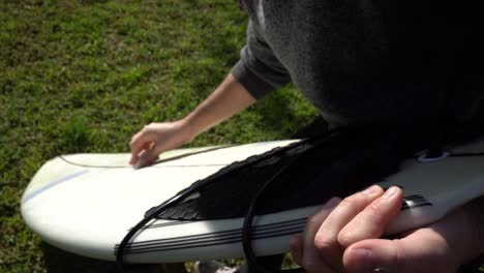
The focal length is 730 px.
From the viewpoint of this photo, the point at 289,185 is 1223 millimetres away.
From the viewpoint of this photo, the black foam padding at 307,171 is 1242 millimetres away.
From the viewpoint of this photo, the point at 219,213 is 1248 millimetres away.
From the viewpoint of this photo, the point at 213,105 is 1620 millimetres away.
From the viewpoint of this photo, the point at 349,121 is 1281 millimetres away.
